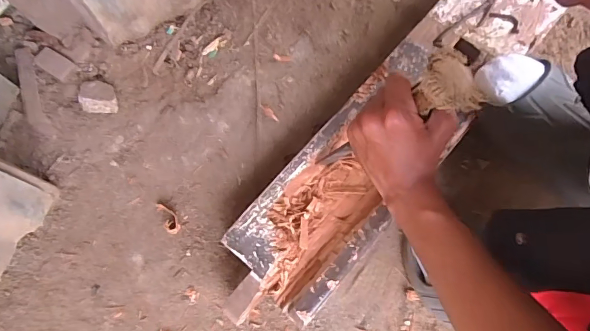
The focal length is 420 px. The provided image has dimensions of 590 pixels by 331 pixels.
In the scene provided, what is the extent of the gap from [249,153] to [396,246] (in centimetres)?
22.8

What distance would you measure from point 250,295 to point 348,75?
336 mm

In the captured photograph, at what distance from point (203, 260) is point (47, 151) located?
0.266m

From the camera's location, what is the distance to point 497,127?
20.35 inches

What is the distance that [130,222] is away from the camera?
1.783 ft

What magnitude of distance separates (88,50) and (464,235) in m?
0.576

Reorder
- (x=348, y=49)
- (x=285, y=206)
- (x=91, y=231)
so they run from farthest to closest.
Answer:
(x=348, y=49), (x=91, y=231), (x=285, y=206)

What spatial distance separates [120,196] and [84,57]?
22.8 cm

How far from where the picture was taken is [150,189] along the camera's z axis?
1.830 ft

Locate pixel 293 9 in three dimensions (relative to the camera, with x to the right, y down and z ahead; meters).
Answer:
(-0.003, -0.241, 0.645)

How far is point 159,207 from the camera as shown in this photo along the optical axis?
54.0 cm

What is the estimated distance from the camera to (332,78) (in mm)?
603

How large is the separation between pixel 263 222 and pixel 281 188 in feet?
0.149

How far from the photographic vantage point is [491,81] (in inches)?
19.95

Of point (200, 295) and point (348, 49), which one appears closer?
point (200, 295)

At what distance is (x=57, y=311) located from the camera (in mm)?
504

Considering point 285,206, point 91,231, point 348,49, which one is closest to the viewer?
point 285,206

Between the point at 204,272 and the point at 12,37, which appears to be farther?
the point at 12,37

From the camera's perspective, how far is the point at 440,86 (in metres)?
0.347

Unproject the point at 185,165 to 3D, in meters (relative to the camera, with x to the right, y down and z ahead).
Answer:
(-0.147, 0.000, 0.565)

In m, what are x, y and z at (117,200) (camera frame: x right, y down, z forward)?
(-0.235, 0.046, 0.555)

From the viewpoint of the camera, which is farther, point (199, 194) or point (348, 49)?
point (348, 49)

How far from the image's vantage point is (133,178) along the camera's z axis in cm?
56.3
